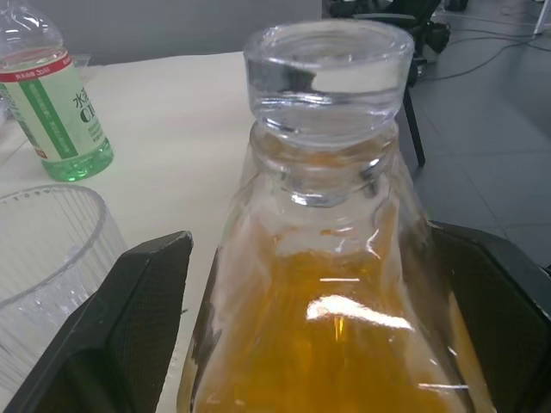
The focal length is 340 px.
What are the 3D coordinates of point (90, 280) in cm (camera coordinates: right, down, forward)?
(-6.5, 2.6, 11.8)

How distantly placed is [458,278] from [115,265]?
0.077m

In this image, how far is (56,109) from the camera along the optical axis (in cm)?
27.6

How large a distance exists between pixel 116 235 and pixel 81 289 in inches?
1.04

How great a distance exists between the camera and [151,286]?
0.229ft

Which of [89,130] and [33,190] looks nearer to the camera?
[33,190]

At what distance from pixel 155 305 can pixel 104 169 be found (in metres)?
0.294

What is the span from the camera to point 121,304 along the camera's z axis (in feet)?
0.199

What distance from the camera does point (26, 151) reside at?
35.9 centimetres

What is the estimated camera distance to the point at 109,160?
1.084ft

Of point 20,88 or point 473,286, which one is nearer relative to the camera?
point 473,286

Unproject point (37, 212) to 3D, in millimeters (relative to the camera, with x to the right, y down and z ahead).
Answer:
(-106, 3, 149)

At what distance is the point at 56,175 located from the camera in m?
0.307

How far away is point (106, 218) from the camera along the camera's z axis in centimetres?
12.7

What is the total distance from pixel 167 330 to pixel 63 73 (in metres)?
0.283

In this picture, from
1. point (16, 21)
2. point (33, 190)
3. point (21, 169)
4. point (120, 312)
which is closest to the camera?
point (120, 312)

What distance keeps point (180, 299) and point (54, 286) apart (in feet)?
0.159

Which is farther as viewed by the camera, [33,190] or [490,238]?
[33,190]

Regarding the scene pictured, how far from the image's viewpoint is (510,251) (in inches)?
2.70

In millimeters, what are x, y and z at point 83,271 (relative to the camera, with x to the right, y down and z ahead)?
(-65, 22, 115)

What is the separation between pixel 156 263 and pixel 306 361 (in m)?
0.039

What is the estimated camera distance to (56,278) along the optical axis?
105mm

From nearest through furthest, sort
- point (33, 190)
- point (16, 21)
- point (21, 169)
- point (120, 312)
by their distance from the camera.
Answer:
point (120, 312), point (33, 190), point (16, 21), point (21, 169)
